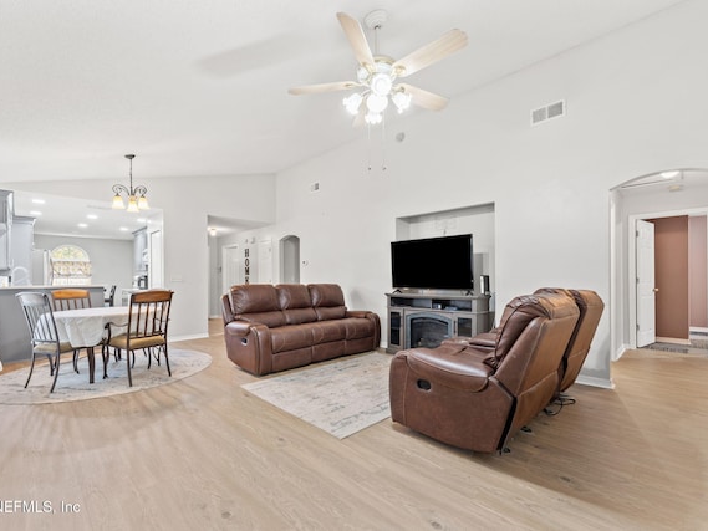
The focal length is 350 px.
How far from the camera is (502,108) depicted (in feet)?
14.5

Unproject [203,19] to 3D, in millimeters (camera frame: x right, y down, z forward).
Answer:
(-1104, -1799, 2547)

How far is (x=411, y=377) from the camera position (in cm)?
248

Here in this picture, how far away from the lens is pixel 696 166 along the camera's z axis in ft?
10.6

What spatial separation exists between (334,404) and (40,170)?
5268 mm

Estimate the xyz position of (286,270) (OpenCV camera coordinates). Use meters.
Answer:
(-1.54, 0.11, 7.98)

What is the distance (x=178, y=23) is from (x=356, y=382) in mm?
3514

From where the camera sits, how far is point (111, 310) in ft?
13.4

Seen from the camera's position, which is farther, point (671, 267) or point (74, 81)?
point (671, 267)

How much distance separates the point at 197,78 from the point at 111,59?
72 cm

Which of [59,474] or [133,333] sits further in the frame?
[133,333]

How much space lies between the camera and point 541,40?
3662 mm

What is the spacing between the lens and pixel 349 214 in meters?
6.21

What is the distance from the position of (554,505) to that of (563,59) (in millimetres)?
4240

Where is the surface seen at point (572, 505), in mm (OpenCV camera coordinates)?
(1083, 1192, 1803)

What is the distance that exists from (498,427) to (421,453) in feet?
1.73

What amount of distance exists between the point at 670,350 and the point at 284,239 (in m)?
6.89

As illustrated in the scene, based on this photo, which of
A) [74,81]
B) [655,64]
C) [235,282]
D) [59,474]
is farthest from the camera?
[235,282]

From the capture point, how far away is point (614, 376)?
4.10 meters

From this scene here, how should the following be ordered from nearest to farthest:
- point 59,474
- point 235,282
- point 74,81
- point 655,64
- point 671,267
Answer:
point 59,474
point 74,81
point 655,64
point 671,267
point 235,282

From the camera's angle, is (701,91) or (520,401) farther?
(701,91)

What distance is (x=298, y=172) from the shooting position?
7.20m

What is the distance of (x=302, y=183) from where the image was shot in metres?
7.08
